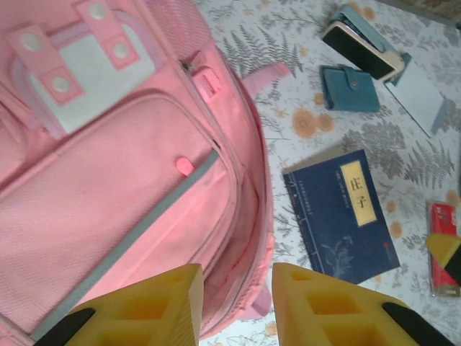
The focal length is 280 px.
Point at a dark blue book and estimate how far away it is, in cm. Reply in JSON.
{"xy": [338, 212], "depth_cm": 40.4}
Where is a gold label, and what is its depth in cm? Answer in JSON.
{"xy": [353, 173], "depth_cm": 41.4}
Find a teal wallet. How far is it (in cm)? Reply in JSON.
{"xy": [348, 86], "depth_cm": 45.4}
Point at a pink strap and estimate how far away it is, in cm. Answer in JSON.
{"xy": [272, 72], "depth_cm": 41.7}
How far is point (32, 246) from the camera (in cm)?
21.1
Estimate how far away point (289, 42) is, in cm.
44.2
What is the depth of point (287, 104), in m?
0.42
